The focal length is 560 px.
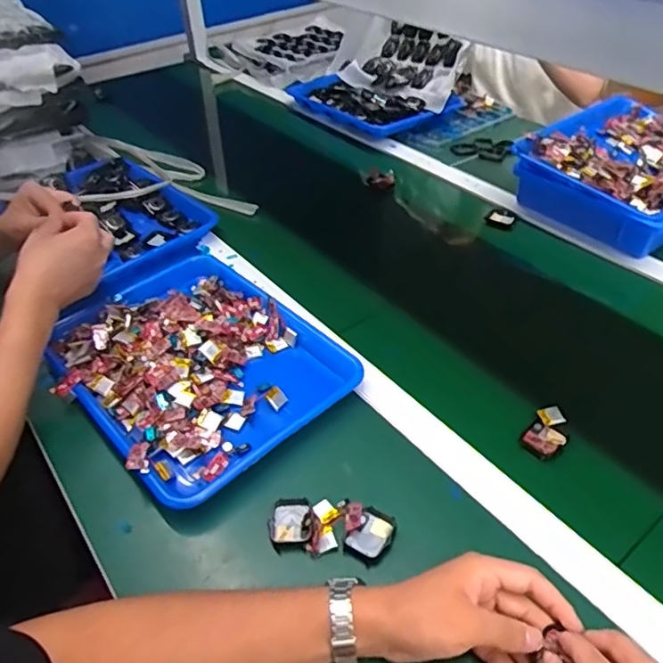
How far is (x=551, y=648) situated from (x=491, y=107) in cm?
102.5

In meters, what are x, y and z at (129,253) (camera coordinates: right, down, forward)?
(-0.291, -0.112, 0.814)

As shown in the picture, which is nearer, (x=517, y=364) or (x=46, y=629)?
(x=46, y=629)

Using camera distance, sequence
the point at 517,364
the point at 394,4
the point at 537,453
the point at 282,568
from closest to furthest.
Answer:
the point at 394,4 → the point at 282,568 → the point at 537,453 → the point at 517,364

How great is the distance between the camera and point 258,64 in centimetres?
135.0

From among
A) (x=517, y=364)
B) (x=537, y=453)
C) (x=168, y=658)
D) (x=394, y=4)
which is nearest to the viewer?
(x=168, y=658)

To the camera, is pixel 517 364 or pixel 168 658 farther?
pixel 517 364

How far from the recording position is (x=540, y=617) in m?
0.40

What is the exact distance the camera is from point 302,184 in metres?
1.57

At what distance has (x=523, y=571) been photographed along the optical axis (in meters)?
0.40

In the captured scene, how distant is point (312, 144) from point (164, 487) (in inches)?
45.08

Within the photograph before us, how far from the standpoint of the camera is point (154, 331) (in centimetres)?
63.5

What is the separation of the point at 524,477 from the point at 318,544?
213mm

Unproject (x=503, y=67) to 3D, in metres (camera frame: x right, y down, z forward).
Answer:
(0.385, -0.590, 1.261)

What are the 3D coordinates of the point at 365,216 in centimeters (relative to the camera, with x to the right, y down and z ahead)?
(11.6, -38.6, 190.3)

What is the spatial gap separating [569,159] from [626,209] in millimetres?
113

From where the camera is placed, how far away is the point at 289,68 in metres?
1.27

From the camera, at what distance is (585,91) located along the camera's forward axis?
1.05 meters

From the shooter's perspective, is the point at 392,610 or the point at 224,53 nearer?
the point at 392,610

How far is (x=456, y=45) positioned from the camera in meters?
1.05

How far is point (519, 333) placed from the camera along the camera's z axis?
1364 millimetres

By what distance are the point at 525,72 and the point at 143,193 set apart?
0.86 meters

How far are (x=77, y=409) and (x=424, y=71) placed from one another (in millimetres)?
891
